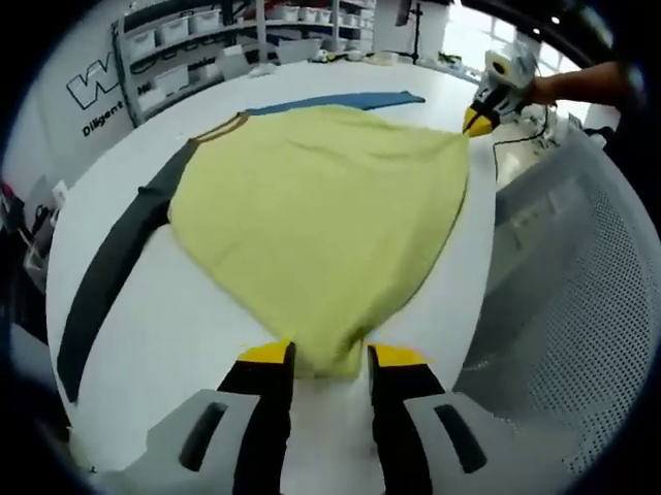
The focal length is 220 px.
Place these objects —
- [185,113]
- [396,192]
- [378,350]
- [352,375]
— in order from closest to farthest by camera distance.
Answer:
1. [378,350]
2. [352,375]
3. [396,192]
4. [185,113]

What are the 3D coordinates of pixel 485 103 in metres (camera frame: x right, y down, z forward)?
(0.236, -0.225, 0.225)

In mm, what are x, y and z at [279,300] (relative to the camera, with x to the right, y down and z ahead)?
(-39, 38, 148)

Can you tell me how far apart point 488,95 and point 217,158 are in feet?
1.40

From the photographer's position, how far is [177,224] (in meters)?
0.19

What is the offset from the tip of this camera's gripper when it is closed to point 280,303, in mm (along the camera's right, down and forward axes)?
(-35, -11, 22)

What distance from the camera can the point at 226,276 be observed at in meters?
0.16

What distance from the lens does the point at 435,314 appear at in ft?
0.48

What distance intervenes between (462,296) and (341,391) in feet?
0.38

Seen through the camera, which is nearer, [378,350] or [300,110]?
[378,350]

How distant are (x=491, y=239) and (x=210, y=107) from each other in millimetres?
713

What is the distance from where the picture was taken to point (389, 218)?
19.2 cm

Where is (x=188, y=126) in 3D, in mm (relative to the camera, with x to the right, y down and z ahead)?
(-356, -294, 385)

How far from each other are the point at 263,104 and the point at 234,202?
361 mm

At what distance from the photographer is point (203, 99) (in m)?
0.57

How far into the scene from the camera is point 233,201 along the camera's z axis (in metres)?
0.20

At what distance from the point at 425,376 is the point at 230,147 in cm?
34.6

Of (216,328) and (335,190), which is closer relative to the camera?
(216,328)

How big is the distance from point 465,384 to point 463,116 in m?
0.59

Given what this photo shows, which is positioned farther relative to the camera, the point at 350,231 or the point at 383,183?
the point at 383,183

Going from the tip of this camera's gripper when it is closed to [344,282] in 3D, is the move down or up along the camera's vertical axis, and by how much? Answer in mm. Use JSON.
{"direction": "up", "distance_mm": 25}

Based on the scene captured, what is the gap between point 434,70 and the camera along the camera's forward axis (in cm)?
119.3

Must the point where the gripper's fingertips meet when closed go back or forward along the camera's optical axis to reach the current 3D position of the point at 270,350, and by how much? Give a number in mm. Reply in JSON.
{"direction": "back", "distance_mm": 27}

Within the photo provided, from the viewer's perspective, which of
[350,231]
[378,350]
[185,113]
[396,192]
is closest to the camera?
[378,350]

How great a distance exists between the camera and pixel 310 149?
26.2 cm

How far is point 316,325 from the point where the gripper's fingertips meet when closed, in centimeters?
1.6

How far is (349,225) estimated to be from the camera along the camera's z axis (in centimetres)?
18.6
